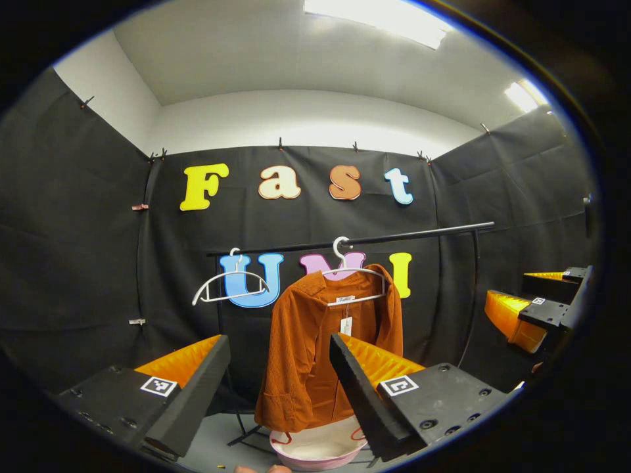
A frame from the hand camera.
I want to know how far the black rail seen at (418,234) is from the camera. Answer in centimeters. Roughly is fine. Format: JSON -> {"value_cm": 50}
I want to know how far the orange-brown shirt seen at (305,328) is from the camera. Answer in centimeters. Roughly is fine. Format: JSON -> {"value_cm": 49}
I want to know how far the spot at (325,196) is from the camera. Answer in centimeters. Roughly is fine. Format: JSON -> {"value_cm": 123}
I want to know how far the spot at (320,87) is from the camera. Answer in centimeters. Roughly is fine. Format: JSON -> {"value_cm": 165}
